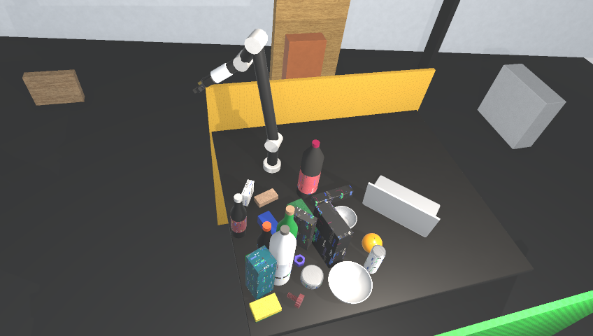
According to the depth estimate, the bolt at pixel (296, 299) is 1.3 m from the camera.
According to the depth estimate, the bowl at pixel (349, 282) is 1.4 m from the camera.
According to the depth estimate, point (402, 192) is 1.7 m from the camera.
